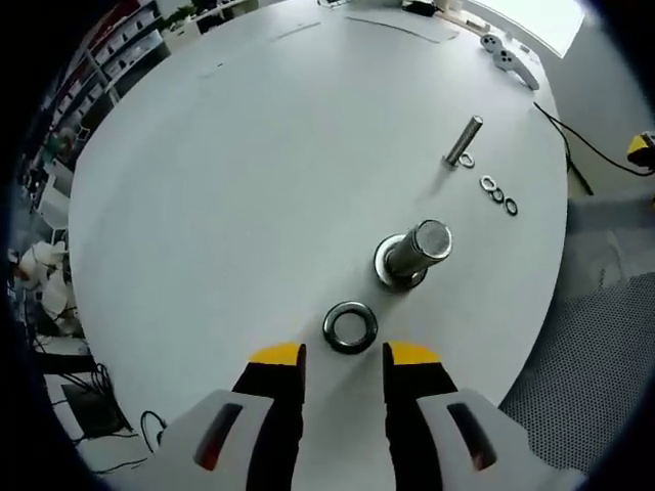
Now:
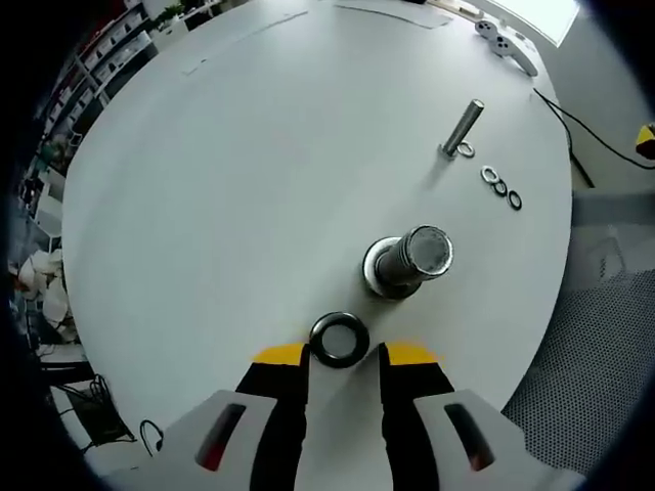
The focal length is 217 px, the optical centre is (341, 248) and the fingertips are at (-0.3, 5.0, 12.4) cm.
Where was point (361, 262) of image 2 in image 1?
[372, 257]
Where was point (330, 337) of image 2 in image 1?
[342, 325]
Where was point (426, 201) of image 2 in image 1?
[429, 206]
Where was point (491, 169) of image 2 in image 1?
[490, 178]
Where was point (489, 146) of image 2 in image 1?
[489, 158]
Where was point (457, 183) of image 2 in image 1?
[458, 191]
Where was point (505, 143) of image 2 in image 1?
[504, 154]
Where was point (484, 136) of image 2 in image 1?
[484, 148]
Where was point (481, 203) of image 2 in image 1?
[480, 209]
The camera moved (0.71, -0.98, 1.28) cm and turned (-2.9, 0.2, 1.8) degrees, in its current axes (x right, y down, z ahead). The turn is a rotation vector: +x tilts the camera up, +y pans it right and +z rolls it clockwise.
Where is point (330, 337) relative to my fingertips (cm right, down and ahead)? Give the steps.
Same point in image 1: (342, 325)
Lens distortion: too large to triangulate
Estimated depth ≈ 12.4 cm
Right of the camera ≈ -0.6 cm
Down from the camera ≈ 5.4 cm
From the fingertips = (right, down, depth) - fingertips = (-0.6, 5.4, 12.4) - (-0.3, 5.0, 12.4) = (-0.3, 0.4, 0.0) cm
Would closing now pinch that exact spot? yes
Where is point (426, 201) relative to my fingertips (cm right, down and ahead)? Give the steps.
Same point in image 1: (429, 206)
Lens distortion: small
Corrected for the turn = (429, 206) rotated by (2.9, -0.2, -1.8) degrees = (428, 192)
Parallax in y = 192 - 201 = -9 px, too small to triangulate
Estimated depth ≈ 14.3 cm
Right of the camera ≈ 6.0 cm
Down from the camera ≈ -3.4 cm
From the fingertips = (right, down, depth) - fingertips = (6.0, -3.4, 14.3) - (-0.3, 5.0, 12.4) = (6.3, -8.4, 1.9) cm
Would closing now pinch that exact spot? no
